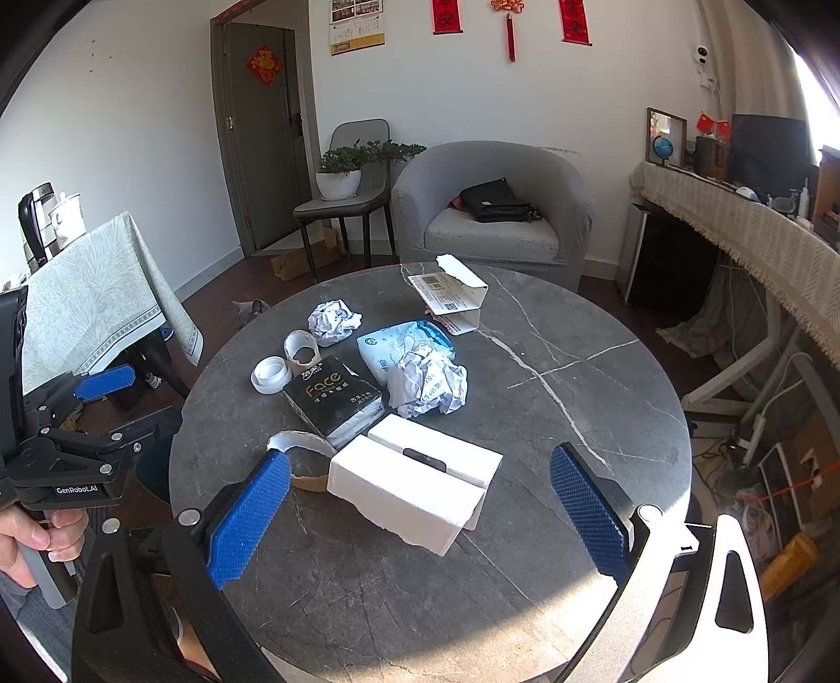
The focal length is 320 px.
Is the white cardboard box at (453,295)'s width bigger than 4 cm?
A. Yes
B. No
A
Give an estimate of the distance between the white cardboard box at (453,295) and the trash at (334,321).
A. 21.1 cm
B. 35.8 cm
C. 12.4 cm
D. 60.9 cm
C
